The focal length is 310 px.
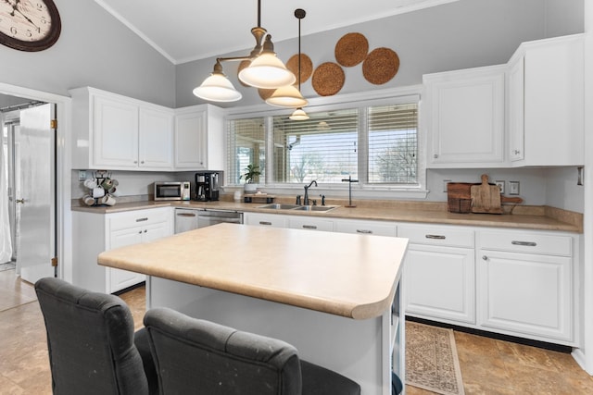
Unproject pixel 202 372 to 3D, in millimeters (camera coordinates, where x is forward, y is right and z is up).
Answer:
(683, -207, -386)

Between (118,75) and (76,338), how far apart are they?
12.6ft

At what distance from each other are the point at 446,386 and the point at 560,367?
2.78 feet

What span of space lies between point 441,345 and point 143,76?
177 inches

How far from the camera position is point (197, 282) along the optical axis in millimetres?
1030

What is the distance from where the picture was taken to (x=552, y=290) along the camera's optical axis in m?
2.14

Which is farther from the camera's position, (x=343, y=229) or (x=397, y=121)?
(x=397, y=121)

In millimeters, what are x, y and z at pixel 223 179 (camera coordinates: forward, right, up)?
(4359, -1023, 248)

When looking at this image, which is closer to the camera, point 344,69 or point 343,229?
point 343,229

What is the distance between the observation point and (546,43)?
2154 millimetres

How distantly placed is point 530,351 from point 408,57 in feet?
9.19

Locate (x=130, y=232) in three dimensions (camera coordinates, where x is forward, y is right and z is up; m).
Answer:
(3.29, -1.76, -0.37)

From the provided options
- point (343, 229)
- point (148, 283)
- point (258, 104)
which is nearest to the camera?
point (148, 283)

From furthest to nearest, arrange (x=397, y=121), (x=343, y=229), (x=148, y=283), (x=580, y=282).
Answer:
(x=397, y=121) > (x=343, y=229) > (x=580, y=282) > (x=148, y=283)

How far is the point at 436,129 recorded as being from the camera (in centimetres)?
277

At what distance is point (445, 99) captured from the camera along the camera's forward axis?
2.72 meters

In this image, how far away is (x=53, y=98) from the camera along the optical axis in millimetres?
3193

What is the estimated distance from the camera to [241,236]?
173 centimetres

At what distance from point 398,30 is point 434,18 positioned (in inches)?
13.4

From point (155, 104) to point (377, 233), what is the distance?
11.4 feet

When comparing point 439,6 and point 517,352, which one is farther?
point 439,6

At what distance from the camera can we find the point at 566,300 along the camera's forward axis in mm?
2109

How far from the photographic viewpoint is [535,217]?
2529 mm
